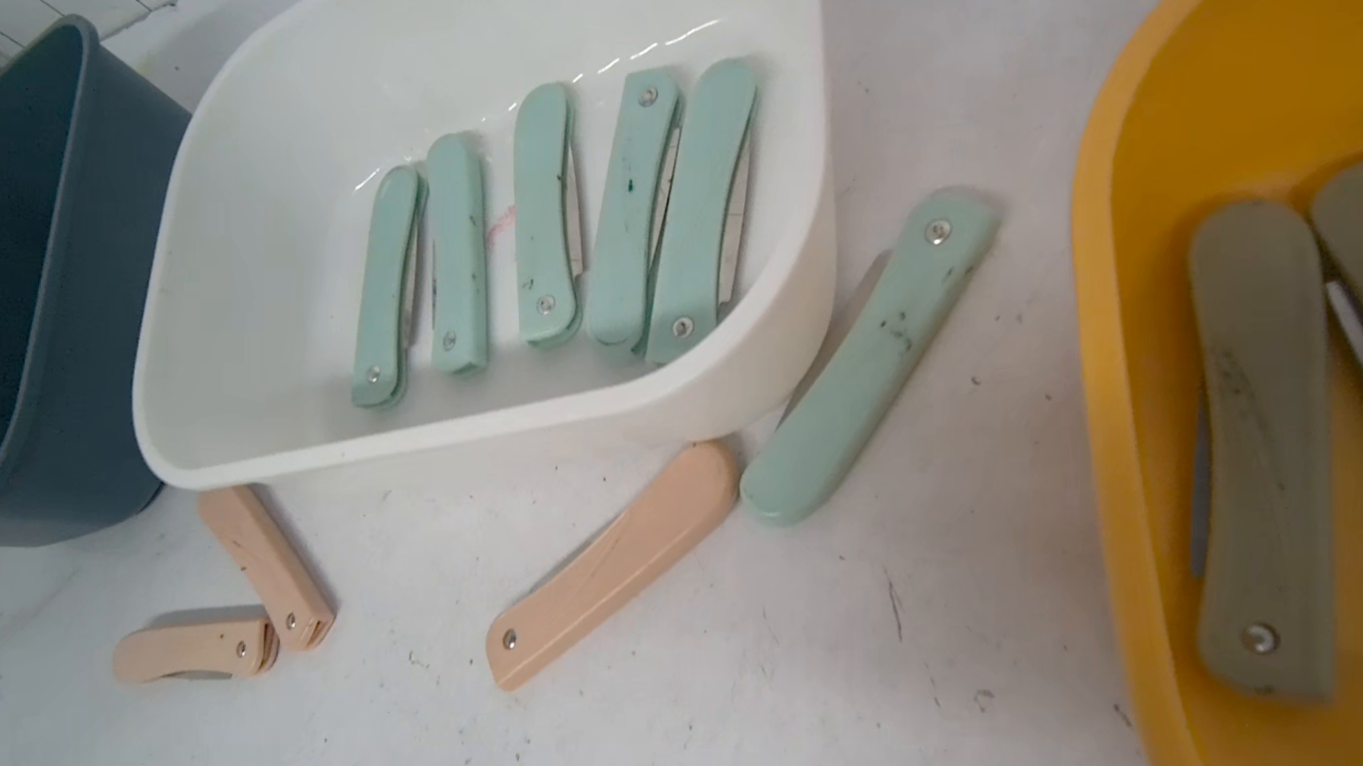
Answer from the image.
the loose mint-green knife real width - 2.0 cm.
